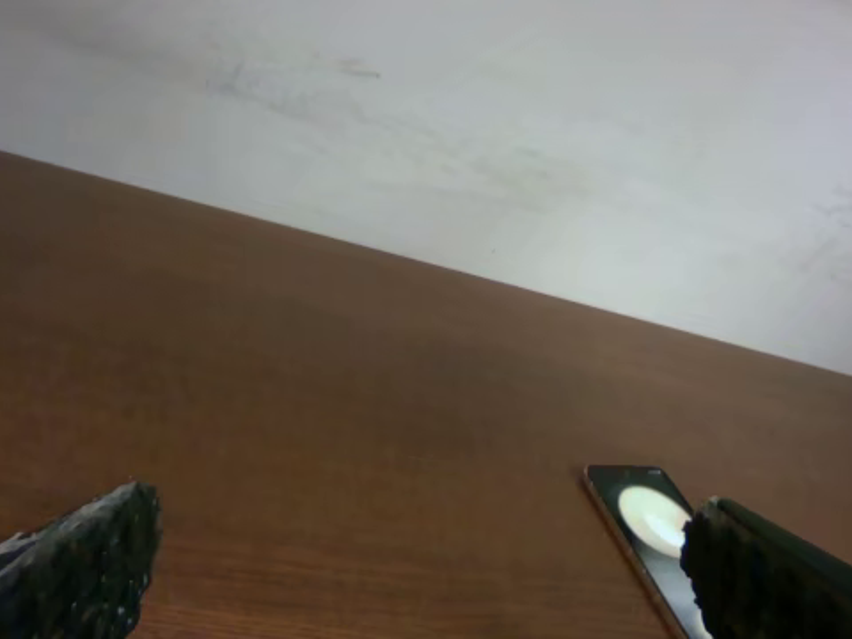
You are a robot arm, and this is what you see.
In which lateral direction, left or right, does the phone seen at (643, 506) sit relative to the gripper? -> right
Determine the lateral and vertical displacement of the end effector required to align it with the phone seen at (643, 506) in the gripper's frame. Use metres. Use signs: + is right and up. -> (0.141, -0.211)
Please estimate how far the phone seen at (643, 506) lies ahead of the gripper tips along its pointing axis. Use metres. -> 0.222
